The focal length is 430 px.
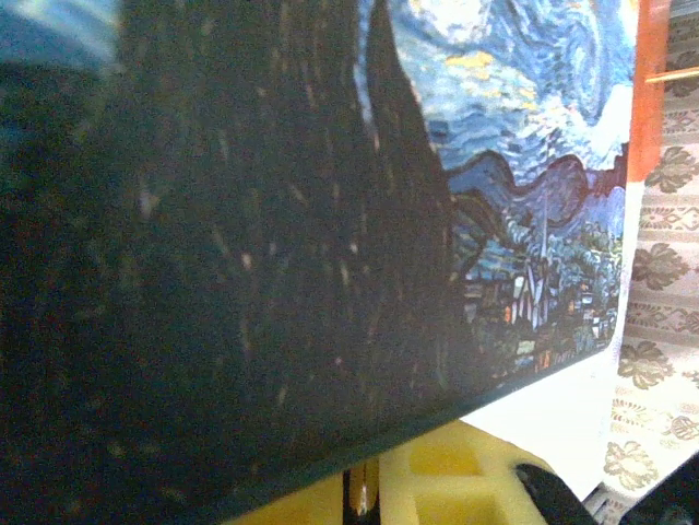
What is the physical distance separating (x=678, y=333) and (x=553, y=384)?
0.34 meters

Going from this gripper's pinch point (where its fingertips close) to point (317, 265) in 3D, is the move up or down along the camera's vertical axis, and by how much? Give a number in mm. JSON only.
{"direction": "up", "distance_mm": 34}

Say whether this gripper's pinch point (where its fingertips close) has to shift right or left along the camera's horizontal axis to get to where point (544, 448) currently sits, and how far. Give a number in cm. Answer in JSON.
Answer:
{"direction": "right", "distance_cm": 16.2}

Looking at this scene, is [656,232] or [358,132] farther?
[656,232]

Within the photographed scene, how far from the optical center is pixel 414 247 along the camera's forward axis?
5.8 centimetres

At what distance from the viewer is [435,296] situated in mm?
61

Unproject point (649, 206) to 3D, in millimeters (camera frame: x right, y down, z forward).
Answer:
(433, -83, 616)

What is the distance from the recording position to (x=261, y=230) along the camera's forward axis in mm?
43

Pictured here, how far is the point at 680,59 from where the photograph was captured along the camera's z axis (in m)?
0.61

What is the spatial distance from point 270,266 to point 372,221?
1.5cm

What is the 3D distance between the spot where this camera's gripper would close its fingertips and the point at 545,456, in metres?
0.35

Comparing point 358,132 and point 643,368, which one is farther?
point 643,368

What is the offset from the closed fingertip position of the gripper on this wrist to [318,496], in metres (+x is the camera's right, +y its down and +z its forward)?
(-0.006, -0.003, -0.037)

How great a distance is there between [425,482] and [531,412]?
0.997 ft

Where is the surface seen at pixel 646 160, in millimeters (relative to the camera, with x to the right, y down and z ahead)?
(340, -119, 488)

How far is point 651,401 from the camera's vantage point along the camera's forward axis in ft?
1.90

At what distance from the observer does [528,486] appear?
0.06 metres

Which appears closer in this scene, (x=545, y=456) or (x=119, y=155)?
(x=119, y=155)

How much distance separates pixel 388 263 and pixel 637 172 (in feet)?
1.76

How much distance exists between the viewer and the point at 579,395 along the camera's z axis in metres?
0.43

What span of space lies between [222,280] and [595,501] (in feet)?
2.27

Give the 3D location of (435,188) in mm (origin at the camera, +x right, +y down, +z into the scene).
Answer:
(12, -11, 61)

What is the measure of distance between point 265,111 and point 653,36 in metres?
0.58

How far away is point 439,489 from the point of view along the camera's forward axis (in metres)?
0.06

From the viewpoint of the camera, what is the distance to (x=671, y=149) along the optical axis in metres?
0.61

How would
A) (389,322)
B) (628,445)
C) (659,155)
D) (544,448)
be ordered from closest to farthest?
(389,322)
(544,448)
(659,155)
(628,445)

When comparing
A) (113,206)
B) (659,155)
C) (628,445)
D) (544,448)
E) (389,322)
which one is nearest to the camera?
(113,206)
